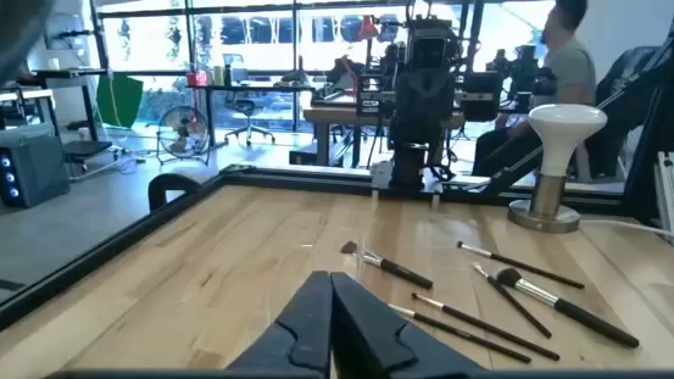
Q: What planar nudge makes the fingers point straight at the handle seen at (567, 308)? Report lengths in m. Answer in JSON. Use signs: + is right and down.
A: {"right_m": 0.26, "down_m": 0.16}
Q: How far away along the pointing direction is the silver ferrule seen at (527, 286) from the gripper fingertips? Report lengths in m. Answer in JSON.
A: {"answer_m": 0.29}
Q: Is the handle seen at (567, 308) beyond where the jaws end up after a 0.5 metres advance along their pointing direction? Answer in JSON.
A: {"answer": false}
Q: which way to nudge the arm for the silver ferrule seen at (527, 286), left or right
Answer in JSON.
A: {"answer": "right"}
